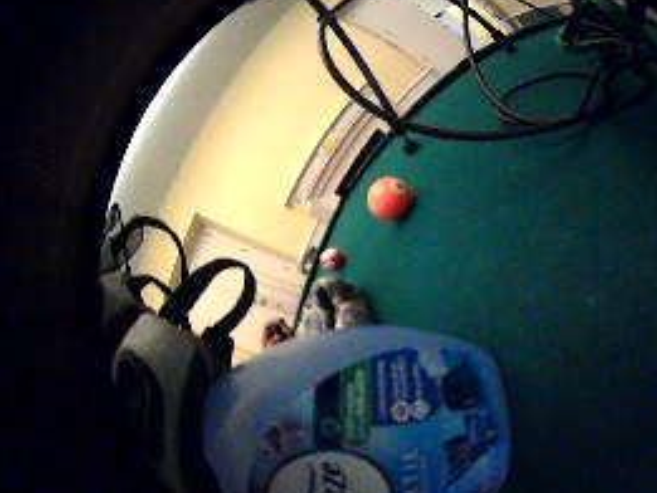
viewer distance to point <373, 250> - 0.343 m
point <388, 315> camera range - 0.203 m
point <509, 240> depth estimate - 0.089 m
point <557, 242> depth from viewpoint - 0.054 m
